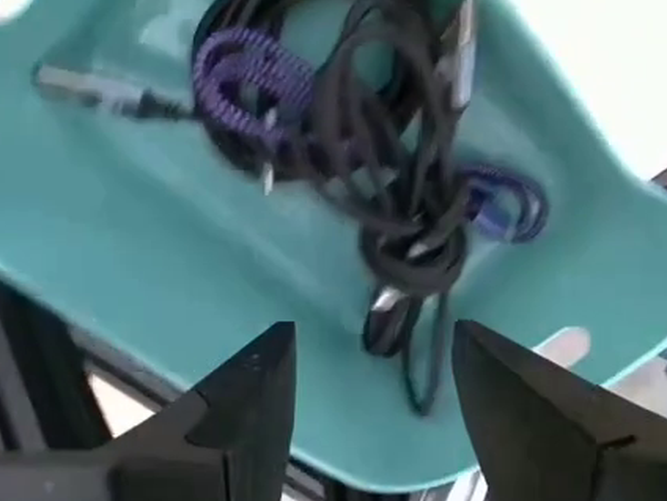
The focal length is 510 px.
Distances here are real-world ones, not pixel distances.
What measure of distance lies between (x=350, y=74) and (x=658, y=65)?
0.155 meters

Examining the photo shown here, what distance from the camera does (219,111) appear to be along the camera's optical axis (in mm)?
184

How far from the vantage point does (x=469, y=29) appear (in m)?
0.175

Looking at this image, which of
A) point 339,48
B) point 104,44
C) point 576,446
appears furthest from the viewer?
point 104,44

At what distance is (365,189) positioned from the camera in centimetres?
19.8

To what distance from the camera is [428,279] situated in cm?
21.2

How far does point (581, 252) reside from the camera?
0.203 m

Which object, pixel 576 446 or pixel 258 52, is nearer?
pixel 576 446

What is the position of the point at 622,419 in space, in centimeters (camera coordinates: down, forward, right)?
(2.1, 6.4, 3.6)

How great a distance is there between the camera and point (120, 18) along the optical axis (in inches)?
7.41

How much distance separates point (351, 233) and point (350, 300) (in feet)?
0.118

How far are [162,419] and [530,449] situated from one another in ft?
0.167

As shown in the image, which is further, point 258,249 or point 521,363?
point 258,249

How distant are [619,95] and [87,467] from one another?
26.6 centimetres

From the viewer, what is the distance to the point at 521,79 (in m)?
0.191

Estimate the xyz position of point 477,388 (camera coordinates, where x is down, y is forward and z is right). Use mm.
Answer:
(24, 89, 25)

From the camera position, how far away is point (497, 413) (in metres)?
0.082
